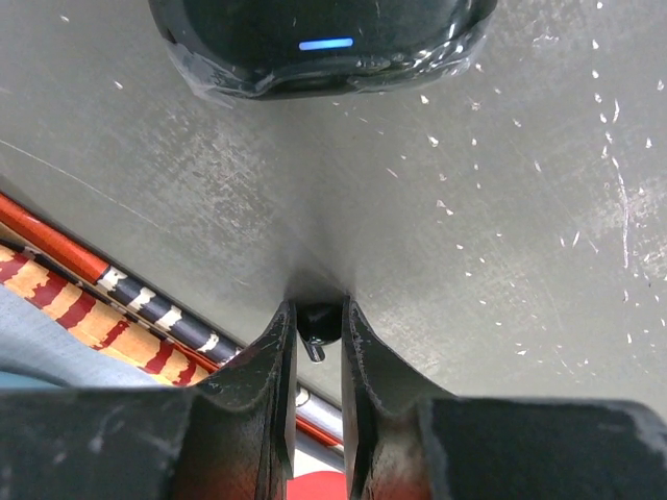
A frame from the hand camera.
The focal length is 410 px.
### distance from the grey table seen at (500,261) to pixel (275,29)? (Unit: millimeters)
Roughly 102 mm in a straight line.

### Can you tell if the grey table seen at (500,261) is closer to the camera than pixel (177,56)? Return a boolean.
false

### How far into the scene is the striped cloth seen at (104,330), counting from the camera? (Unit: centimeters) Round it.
It's 13 cm away.

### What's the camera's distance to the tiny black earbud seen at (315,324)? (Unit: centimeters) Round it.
The tiny black earbud seen at (315,324) sits about 14 cm away.

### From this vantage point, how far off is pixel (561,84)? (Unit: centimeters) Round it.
The camera is 10 cm from pixel (561,84).

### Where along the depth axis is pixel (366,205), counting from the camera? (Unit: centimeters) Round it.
Looks like 12 cm.

